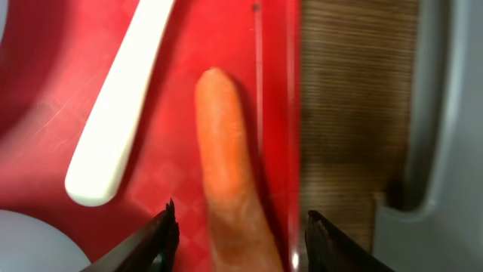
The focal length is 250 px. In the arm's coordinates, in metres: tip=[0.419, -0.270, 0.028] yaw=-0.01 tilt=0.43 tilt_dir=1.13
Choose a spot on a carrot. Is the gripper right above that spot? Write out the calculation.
Carrot: pixel (244, 248)
Spot straight below the gripper: (235, 213)
Offset right in the image ≈ 0.003 m
Offset up in the image ≈ -0.015 m
Image right, in the arm's axes = (cos(yaw), sin(yaw)) = (cos(-0.01), sin(-0.01)) = (1.000, -0.010)
Image up, in the arm's axes = (-sin(yaw), cos(yaw)) = (0.010, 1.000)
Move = offset right × image right + offset up × image up = 0.003 × (1.000, -0.010) + (-0.015) × (0.010, 1.000) = (0.003, -0.015) m
New position = tip + move = (0.419, -0.270) + (0.003, -0.015) = (0.422, -0.285) m
Distance to move = √(0.003² + (-0.015)²) = 0.015 m
Lined up (within 0.02 m)? 0.015 < 0.02, so yes
